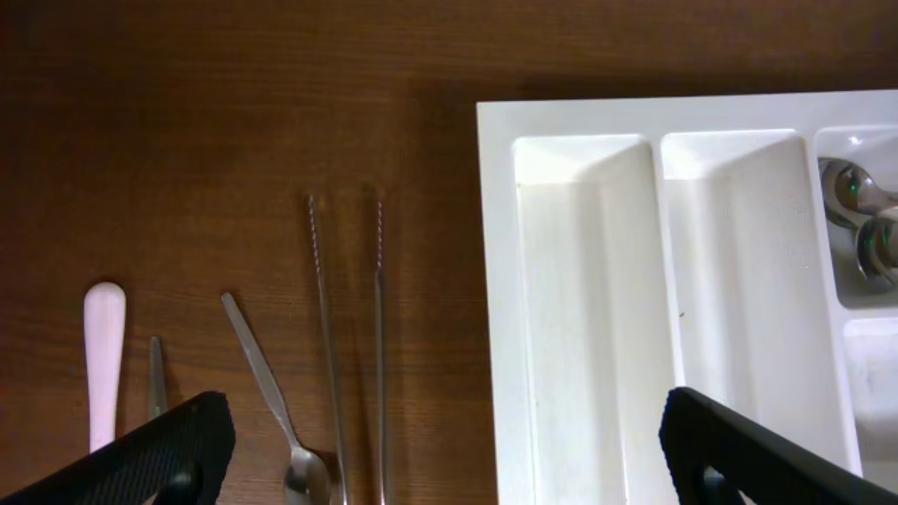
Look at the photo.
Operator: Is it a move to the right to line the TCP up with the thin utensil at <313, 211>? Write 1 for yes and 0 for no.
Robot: 0
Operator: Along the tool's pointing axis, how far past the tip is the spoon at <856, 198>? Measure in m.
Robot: 0.181
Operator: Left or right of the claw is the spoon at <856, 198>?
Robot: right
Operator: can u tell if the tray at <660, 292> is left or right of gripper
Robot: right
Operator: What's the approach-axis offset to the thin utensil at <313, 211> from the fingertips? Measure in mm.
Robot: 189
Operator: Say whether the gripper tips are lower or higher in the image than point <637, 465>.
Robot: higher
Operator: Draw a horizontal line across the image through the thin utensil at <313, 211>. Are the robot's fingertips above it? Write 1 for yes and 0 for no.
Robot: 0
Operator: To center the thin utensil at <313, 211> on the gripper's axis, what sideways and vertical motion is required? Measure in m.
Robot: left by 0.083, then down by 0.026
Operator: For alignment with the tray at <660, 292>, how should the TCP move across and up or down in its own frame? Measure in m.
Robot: right by 0.107, then down by 0.047
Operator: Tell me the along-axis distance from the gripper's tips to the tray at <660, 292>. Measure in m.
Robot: 0.129
